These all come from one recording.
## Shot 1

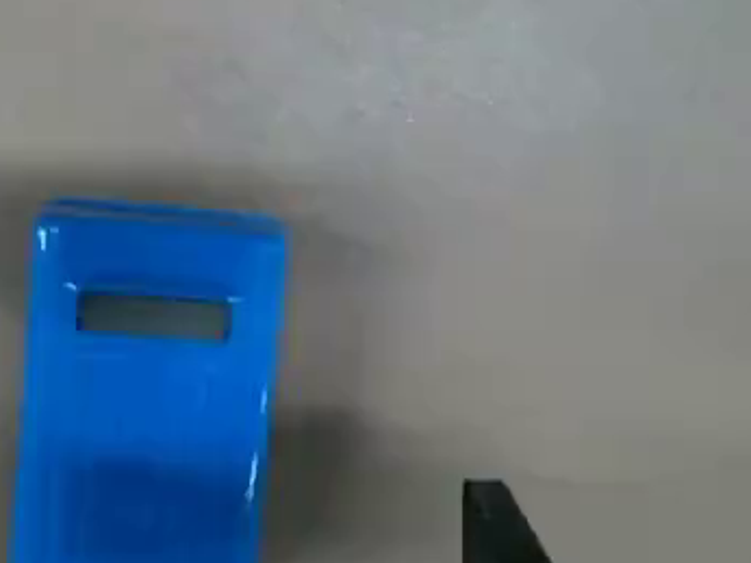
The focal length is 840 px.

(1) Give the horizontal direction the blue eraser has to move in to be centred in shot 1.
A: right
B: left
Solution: A: right
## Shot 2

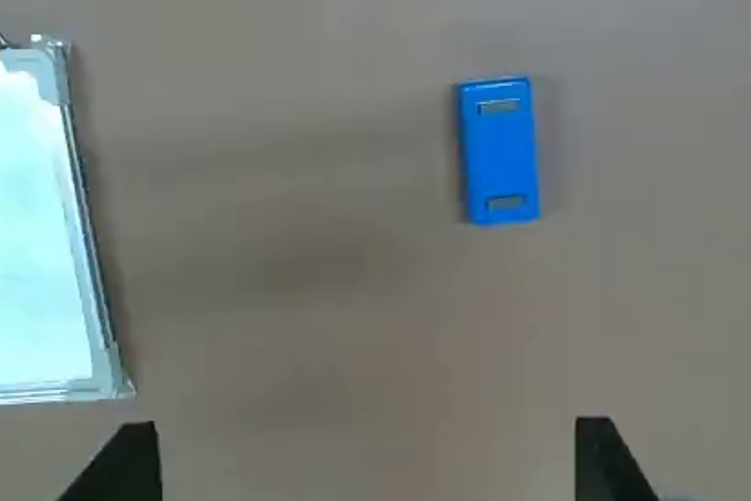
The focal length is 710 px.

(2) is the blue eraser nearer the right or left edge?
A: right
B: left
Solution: A: right
